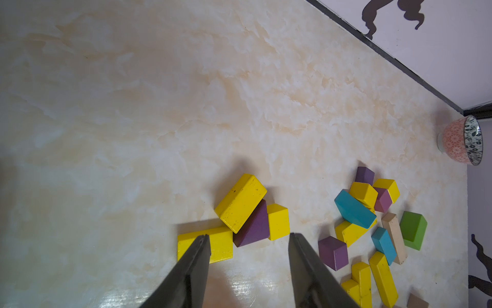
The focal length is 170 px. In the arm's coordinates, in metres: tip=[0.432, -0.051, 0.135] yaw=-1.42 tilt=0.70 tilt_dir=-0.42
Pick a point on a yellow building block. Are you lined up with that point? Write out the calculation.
Yellow building block: at (383, 183)
Going straight down, the gripper lands at: (205, 203)
Gap right in the image ≈ 0.332 m
Gap up in the image ≈ 0.010 m
Image right, in the arm's axes = (cos(yaw), sin(yaw)) = (cos(-1.42), sin(-1.42)) = (0.150, -0.989)
Image up, in the arm's axes = (-sin(yaw), cos(yaw)) = (0.989, 0.150)
Move = gap right · image right + gap up · image up = 0.332 · (0.150, -0.989) + 0.010 · (0.989, 0.150) = (0.060, -0.327) m
Goal = tip + move = (0.432, -0.051) + (0.060, -0.327) = (0.492, -0.378) m
Distance to move = √(0.060² + (-0.327)²) = 0.332 m
Lined up (within 0.02 m)? 0.332 ≥ 0.02, so no
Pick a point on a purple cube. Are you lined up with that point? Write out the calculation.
Purple cube: at (334, 253)
Going straight down, the gripper lands at: (205, 203)
Gap right in the image ≈ 0.180 m
Gap up in the image ≈ -0.078 m
Image right, in the arm's axes = (cos(yaw), sin(yaw)) = (cos(-1.42), sin(-1.42)) = (0.150, -0.989)
Image up, in the arm's axes = (-sin(yaw), cos(yaw)) = (0.989, 0.150)
Move = gap right · image right + gap up · image up = 0.180 · (0.150, -0.989) + (-0.078) · (0.989, 0.150) = (-0.050, -0.190) m
Goal = tip + move = (0.432, -0.051) + (-0.050, -0.190) = (0.382, -0.241) m
Distance to move = √((-0.050)² + (-0.190)²) = 0.196 m
Lined up (within 0.02 m)? 0.196 ≥ 0.02, so no
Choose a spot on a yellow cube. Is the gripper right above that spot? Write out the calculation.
Yellow cube: at (277, 212)
Going straight down, the gripper lands at: (205, 203)
Gap right in the image ≈ 0.082 m
Gap up in the image ≈ -0.012 m
Image right, in the arm's axes = (cos(yaw), sin(yaw)) = (cos(-1.42), sin(-1.42)) = (0.150, -0.989)
Image up, in the arm's axes = (-sin(yaw), cos(yaw)) = (0.989, 0.150)
Move = gap right · image right + gap up · image up = 0.082 · (0.150, -0.989) + (-0.012) · (0.989, 0.150) = (0.000, -0.083) m
Goal = tip + move = (0.432, -0.051) + (0.000, -0.083) = (0.432, -0.134) m
Distance to move = √(0.000² + (-0.083)²) = 0.083 m
Lined up (within 0.02 m)? 0.083 ≥ 0.02, so no
